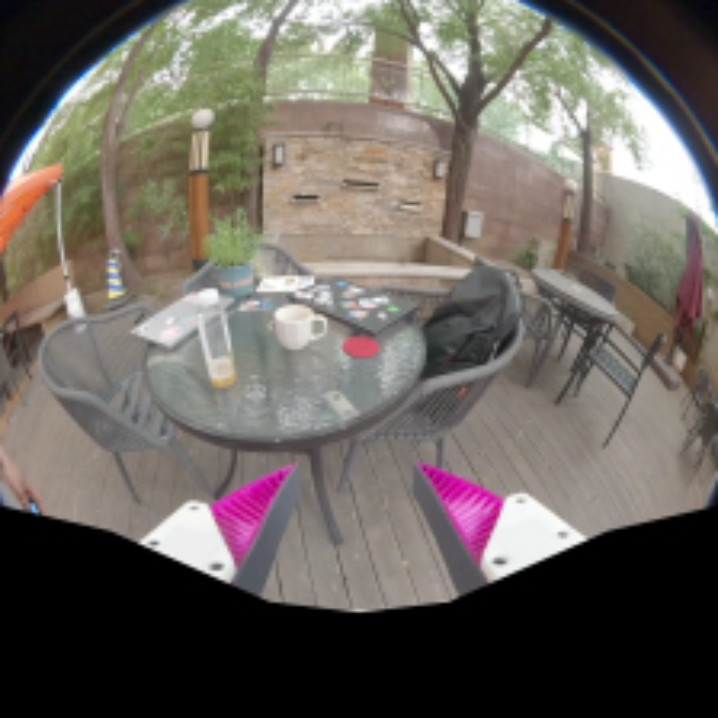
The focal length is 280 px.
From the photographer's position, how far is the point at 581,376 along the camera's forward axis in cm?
154.7

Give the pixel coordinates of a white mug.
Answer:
(296, 325)

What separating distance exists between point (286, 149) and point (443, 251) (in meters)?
2.473

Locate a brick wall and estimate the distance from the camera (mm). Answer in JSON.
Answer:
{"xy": [360, 177], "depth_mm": 3110}

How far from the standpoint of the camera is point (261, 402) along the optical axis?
438 millimetres

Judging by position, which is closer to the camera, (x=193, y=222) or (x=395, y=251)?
(x=193, y=222)

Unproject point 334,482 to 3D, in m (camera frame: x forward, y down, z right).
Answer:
(1.041, 0.500, -0.103)

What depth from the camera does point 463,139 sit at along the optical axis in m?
2.867

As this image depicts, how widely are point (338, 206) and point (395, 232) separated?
3.022 feet

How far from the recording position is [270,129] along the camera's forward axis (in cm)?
240.1

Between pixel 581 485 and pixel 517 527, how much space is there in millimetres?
1573

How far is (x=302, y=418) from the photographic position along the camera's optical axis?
414 mm

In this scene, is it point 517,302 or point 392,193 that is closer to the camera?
point 517,302

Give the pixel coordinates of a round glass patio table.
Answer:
[306, 392]

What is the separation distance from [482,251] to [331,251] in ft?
8.412

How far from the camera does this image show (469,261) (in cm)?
296.5

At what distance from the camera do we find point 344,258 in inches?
147.24

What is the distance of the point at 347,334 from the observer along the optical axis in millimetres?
638

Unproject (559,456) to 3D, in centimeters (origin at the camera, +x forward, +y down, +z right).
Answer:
(117.4, 54.7, 109.4)

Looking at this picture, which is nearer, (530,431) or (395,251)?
(530,431)
